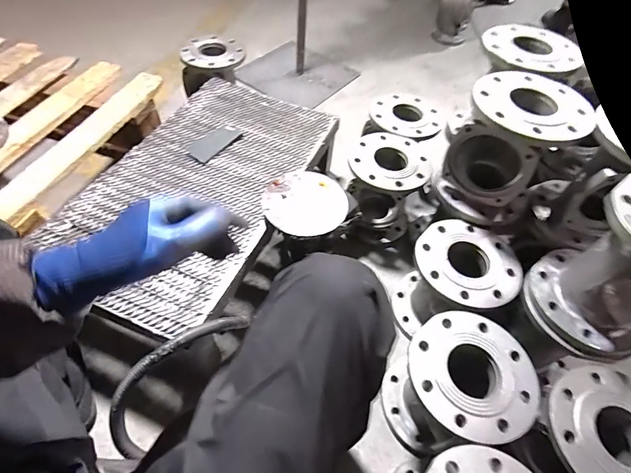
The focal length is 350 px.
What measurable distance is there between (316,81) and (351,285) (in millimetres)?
1229

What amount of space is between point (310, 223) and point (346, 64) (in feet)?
3.18

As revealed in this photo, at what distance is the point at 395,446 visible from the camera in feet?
2.22

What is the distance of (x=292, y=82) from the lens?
1.36m

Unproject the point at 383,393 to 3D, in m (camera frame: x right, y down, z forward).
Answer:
(0.140, 0.323, 0.728)

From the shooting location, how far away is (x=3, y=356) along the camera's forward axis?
0.885 feet

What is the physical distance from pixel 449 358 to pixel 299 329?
0.35 m

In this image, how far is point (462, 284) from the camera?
0.64 metres

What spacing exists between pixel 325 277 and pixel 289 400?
0.367ft

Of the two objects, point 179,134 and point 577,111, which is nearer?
point 577,111

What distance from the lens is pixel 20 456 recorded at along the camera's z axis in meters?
0.32

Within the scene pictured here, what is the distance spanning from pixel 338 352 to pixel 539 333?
57.3 centimetres

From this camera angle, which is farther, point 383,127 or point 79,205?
point 383,127

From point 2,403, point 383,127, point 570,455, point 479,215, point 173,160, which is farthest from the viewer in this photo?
point 383,127

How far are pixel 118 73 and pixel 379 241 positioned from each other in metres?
0.88

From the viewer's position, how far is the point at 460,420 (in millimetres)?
515

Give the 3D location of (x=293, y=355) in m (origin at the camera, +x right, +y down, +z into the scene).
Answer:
(-0.019, 0.103, 0.308)

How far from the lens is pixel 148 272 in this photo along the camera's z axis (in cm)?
30.8

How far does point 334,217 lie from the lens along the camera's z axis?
2.249 ft

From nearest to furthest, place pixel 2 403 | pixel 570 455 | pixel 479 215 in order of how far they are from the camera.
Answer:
1. pixel 2 403
2. pixel 570 455
3. pixel 479 215

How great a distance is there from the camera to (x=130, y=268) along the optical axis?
295mm

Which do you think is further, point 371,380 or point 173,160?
point 173,160

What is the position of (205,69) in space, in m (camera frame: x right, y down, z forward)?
(-0.314, -0.480, 1.013)
